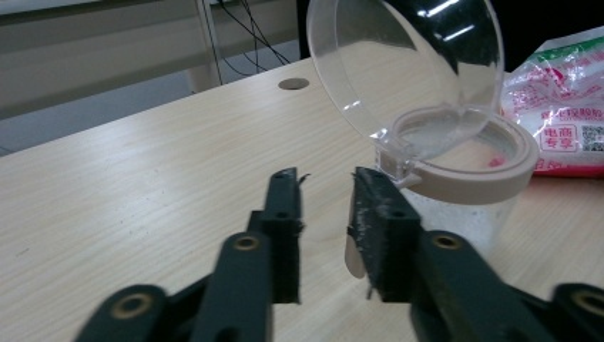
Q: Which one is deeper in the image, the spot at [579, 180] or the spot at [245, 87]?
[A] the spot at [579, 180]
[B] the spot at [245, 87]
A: [B]
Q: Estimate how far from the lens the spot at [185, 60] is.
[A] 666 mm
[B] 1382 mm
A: [B]
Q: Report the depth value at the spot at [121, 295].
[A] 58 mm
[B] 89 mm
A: [A]
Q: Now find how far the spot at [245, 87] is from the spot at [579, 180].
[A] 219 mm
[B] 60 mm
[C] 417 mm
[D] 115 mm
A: [C]
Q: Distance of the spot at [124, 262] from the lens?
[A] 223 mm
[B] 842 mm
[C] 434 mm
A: [A]
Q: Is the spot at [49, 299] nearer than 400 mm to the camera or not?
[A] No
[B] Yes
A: [B]
